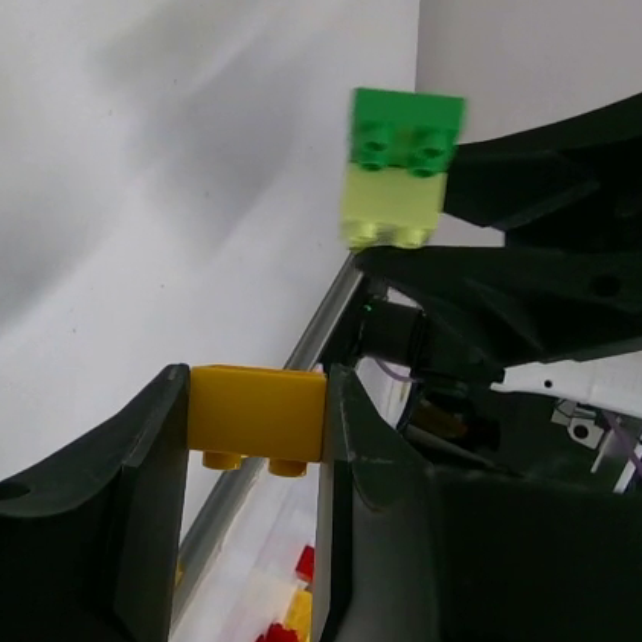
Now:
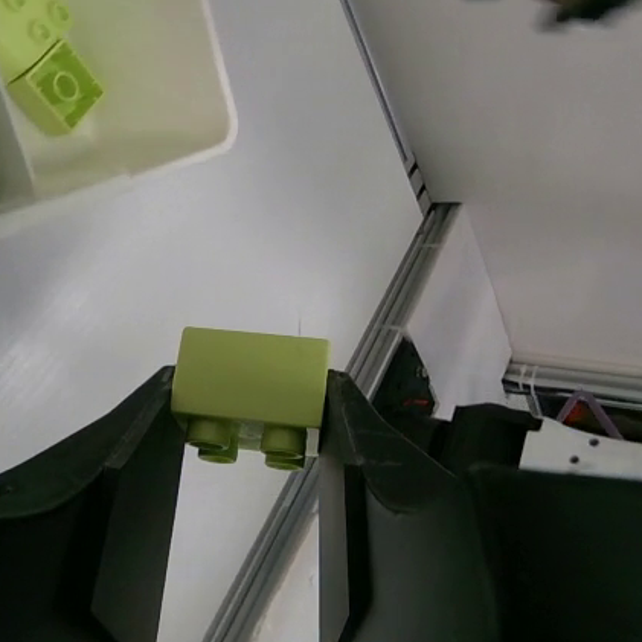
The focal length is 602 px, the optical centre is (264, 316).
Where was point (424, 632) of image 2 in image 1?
on the gripper
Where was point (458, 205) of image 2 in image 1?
hidden
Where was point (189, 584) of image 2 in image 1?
hidden
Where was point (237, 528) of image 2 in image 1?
[279, 346]
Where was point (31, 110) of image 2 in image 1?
out of view
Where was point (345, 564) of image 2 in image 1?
on the gripper
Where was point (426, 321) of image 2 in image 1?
hidden
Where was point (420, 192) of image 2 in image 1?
hidden
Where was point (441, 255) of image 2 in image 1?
hidden
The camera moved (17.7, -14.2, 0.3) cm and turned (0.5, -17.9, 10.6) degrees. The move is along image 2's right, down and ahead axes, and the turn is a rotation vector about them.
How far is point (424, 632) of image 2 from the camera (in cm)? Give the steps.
In image 1: it moves with the camera, so can't triangulate
Depth by eye: about 5.5 cm
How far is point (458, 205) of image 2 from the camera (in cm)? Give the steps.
In image 1: hidden, so can't triangulate
Depth by eye: about 67.9 cm
